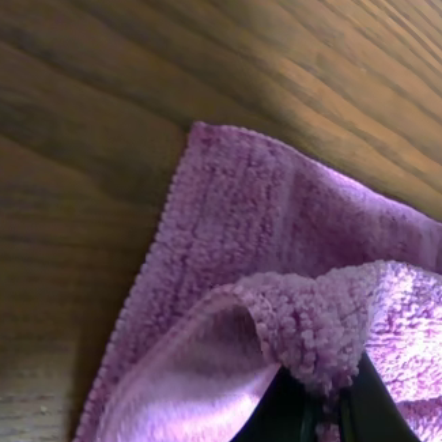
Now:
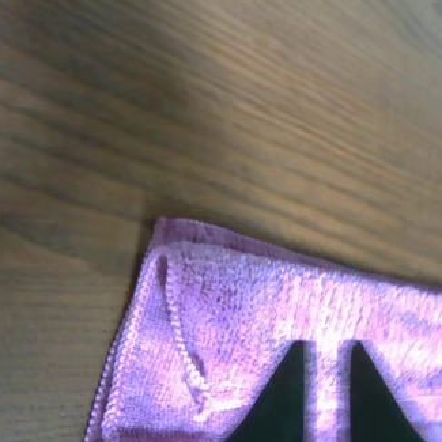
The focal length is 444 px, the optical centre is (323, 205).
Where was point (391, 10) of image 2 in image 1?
out of view
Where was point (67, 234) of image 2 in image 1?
[56, 125]
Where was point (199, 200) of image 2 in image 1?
[259, 99]
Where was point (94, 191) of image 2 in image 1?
[104, 58]
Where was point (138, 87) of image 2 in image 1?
out of view
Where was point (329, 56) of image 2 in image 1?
out of view
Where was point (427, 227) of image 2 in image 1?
out of view
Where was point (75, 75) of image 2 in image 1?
out of view
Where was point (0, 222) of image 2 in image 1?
out of view
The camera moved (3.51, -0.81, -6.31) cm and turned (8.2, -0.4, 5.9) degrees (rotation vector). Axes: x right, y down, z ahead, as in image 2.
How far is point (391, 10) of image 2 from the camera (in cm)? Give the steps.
Match in image 1: out of view, so can't triangulate
Depth by eye ≈ 32.0 cm
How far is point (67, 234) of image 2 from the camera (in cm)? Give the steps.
Match in image 1: (56, 125)
Lens distortion: small
Without the rotation = (56, 125) rotated by (-8.2, 0.4, -5.9) degrees = (60, 217)
Parallax in y = 217 − 234 = -17 px
Pixels from centre = 217 − 205 = 12 px
Depth = (focal length × move down − pixels from centre × move ahead) ÷ parallax = (444 × (-0.81) − 12 × (-6.31)) ÷ (-17) = (-359.64 − (-75.72)) ÷ (-17) = -283.92 ÷ (-17) = 16.7 cm
